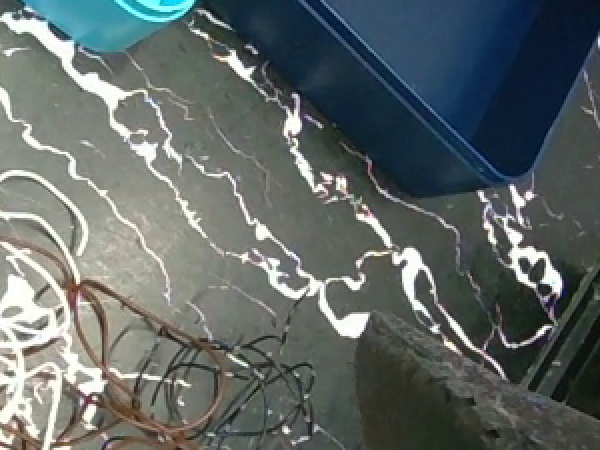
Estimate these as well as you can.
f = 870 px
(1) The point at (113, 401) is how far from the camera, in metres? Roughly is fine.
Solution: It's roughly 0.36 m from the lens.
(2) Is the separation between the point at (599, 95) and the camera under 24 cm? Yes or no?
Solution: no
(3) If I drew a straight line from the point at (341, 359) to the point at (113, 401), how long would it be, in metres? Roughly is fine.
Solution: My estimate is 0.12 m.
